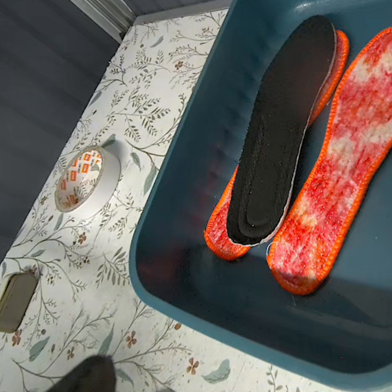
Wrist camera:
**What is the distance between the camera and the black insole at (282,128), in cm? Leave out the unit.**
33.9

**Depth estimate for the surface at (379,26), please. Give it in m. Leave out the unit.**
0.325

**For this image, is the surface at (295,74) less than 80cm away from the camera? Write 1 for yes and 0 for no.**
1

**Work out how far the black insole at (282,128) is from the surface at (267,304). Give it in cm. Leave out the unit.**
14.6

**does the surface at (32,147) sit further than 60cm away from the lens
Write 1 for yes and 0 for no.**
1

